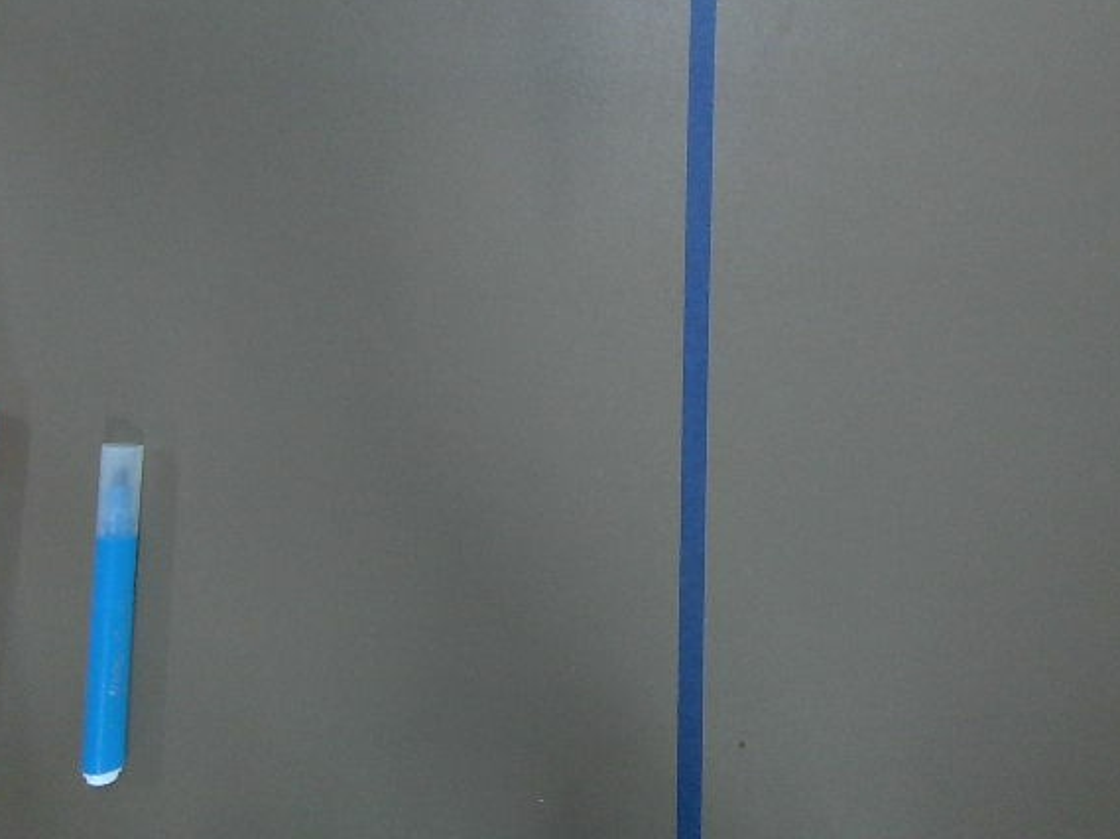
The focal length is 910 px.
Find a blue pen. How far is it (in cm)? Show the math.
Pixel: (121, 459)
Edges: (102, 785), (121, 443)
Size in the image = √((121 - 102)² + (785 - 443)²) = 343 px
Physical size ≈ 13.3 cm
Distance = focal length × physical size / size in the image = 910 × 13.3 / 343 = 35.3 cm
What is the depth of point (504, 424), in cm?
36.2
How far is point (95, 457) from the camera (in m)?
0.361
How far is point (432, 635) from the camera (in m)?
0.364
